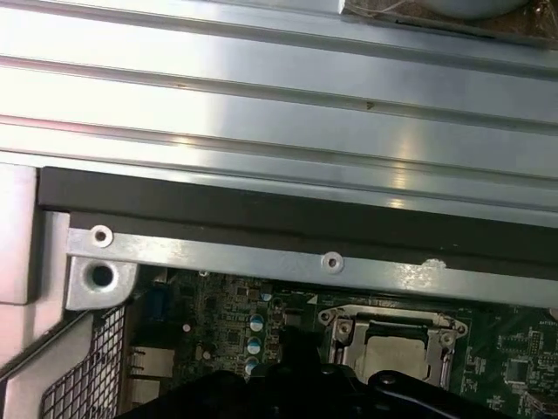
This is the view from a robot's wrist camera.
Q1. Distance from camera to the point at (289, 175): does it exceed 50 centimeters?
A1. Nope.

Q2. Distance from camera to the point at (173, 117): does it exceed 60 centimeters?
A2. Nope.

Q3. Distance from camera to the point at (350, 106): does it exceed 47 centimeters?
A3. Nope.

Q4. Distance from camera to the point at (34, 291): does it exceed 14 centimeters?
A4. Nope.

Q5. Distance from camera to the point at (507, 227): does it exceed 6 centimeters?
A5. Yep.

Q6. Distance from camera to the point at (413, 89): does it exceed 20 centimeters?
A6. Yep.

